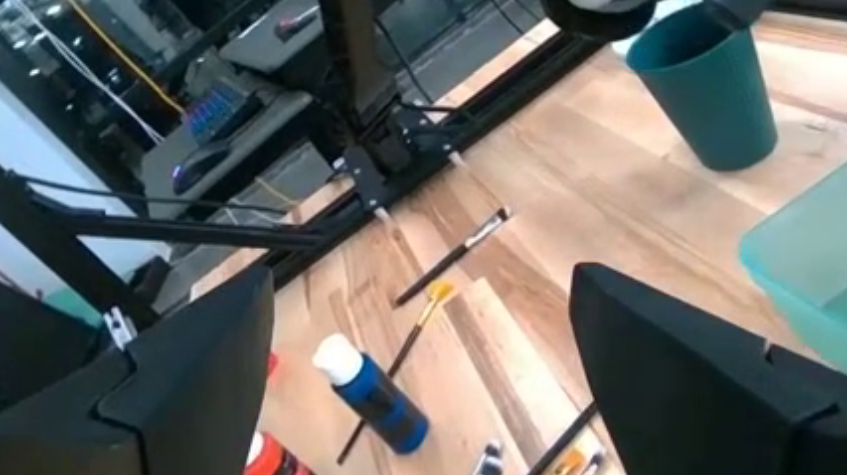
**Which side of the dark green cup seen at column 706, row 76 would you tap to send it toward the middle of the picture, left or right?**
Right.

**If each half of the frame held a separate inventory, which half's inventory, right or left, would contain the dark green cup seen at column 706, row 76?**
Right.

